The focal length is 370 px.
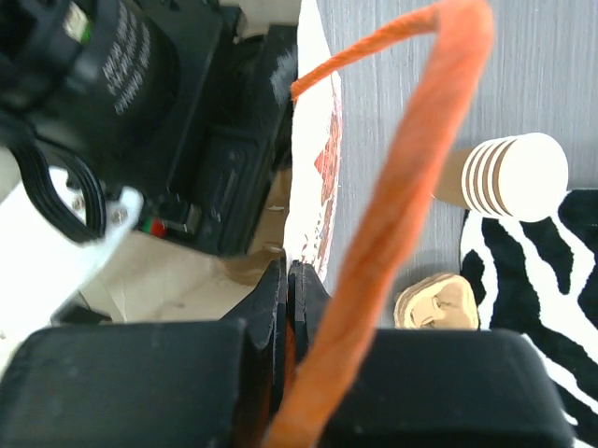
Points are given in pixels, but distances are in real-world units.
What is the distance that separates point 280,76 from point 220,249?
0.075 metres

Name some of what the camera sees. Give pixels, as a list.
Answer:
- orange handle (402,187)

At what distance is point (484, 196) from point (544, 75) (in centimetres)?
28.8

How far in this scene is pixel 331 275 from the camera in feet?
1.551

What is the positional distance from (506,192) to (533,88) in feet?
0.884

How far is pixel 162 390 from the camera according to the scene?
0.031m

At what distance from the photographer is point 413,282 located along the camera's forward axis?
0.513 metres

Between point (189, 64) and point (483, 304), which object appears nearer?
point (189, 64)

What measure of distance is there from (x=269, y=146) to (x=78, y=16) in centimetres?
7.2

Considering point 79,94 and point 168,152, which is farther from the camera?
point 168,152

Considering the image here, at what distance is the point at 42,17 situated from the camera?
8.6 centimetres

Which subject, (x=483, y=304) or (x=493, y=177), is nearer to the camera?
(x=493, y=177)

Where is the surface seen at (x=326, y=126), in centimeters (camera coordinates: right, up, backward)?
(1.1, 4.2, -15.6)

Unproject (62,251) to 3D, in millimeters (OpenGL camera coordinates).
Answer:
(-84, -10, -128)

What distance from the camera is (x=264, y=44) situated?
0.155 metres

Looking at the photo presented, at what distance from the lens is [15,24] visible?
0.280 ft

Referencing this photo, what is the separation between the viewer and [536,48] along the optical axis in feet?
1.690

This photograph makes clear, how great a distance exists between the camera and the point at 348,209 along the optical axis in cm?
46.8
